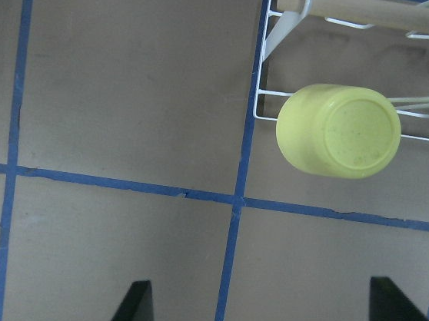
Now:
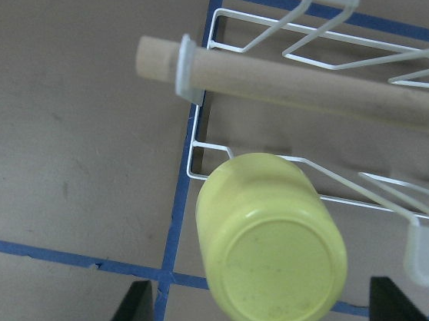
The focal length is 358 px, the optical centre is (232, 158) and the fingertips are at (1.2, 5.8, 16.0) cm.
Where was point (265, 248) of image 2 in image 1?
[350, 119]
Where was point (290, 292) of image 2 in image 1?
[367, 147]
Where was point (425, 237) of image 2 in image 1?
out of view
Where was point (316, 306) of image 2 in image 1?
[383, 156]
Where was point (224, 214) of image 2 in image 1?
[319, 105]
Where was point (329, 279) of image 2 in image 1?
[391, 137]
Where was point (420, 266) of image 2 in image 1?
out of view
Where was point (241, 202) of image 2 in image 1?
[331, 93]
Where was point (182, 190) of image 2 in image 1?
[249, 131]
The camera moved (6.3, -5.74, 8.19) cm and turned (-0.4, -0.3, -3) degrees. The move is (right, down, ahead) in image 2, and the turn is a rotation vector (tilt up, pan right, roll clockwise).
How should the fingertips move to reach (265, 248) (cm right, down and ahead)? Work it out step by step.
In image 1: (350, 119)
Lens distortion: small
With the camera's turn undone = (350, 119) rotated by (0.4, 0.3, 3) degrees = (354, 123)
Disparity in y = 123 - 248 = -125 px
Pixels from centre = 123 - 158 = -35 px
Depth = (focal length × move down - pixels from centre × move ahead) / disparity = (358 × (-5.74) - (-35) × 8.19) / (-125) = (-2054.92 - (-286.65)) / (-125) = -1768.27 / (-125) = 14.1 cm
Right of the camera = (x - centre x) × depth / focal length = (265 - 232) × 14.1 / 358 = 1.3 cm
Down from the camera = (y - centre y) × depth / focal length = (248 - 158) × 14.1 / 358 = 3.5 cm
Offset = (right, down, depth) - fingertips = (1.3, 3.5, 14.1) - (1.2, 5.8, 16.0) = (0.1, -2.3, -1.9) cm
Would the fingertips close on that exact spot? no
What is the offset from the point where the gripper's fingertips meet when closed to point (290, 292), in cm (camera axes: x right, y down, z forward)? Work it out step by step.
In image 1: (367, 147)
Lens distortion: small
With the camera's turn undone = (367, 147) rotated by (0.4, 0.3, 3) degrees = (370, 152)
Disparity in y = 152 - 292 = -140 px
Pixels from centre = 152 - 158 = -6 px
Depth = (focal length × move down - pixels from centre × move ahead) / disparity = (358 × (-5.74) - (-6) × 8.19) / (-140) = (-2054.92 - (-49.14)) / (-140) = -2005.78 / (-140) = 14.3 cm
Right of the camera = (x - centre x) × depth / focal length = (290 - 232) × 14.3 / 358 = 2.3 cm
Down from the camera = (y - centre y) × depth / focal length = (292 - 158) × 14.3 / 358 = 5.4 cm
Offset = (right, down, depth) - fingertips = (2.3, 5.4, 14.3) - (1.2, 5.8, 16.0) = (1.1, -0.4, -1.7) cm
Would the fingertips close on that exact spot? yes
